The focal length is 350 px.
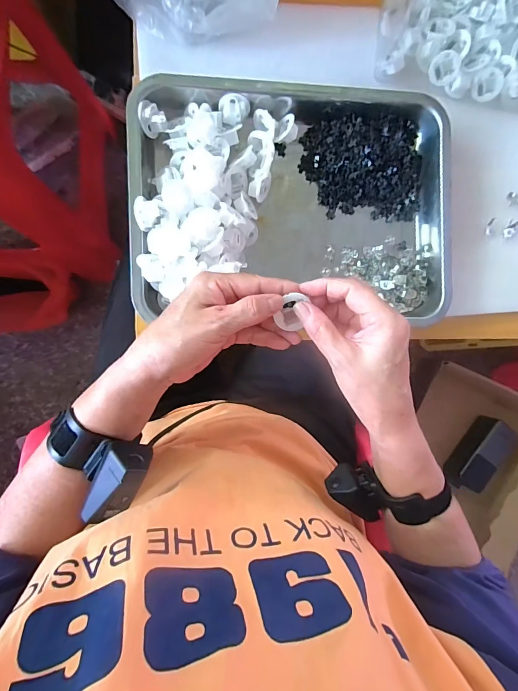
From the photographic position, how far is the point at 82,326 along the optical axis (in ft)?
3.378

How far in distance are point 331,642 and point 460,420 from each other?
2.288ft

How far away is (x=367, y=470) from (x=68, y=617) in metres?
0.284

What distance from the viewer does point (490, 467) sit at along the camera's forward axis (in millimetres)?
664

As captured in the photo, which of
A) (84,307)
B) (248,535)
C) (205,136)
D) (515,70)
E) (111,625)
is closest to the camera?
(111,625)

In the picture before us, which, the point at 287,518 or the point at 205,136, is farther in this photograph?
the point at 205,136

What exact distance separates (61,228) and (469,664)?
0.863m

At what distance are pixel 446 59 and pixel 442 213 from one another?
0.639 feet

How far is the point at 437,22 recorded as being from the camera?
43.0cm

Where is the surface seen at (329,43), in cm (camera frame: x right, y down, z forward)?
(9.1, -39.1, 45.4)

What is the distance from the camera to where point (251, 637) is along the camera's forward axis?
19.8cm

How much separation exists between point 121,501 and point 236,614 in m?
0.121

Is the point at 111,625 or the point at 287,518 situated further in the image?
the point at 287,518

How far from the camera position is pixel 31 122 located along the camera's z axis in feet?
3.151

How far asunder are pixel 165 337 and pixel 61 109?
1.087 m

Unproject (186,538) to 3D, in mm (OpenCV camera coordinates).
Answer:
(-52, 138, 251)

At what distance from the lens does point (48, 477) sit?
29.3 centimetres

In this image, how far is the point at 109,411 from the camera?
28.6cm

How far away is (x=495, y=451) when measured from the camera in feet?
2.182

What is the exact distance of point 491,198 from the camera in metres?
0.470

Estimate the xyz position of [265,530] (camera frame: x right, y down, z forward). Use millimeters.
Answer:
(5, 143, 271)

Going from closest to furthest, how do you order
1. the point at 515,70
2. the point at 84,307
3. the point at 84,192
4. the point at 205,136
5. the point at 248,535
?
1. the point at 248,535
2. the point at 205,136
3. the point at 515,70
4. the point at 84,192
5. the point at 84,307

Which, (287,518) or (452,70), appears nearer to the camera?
(287,518)
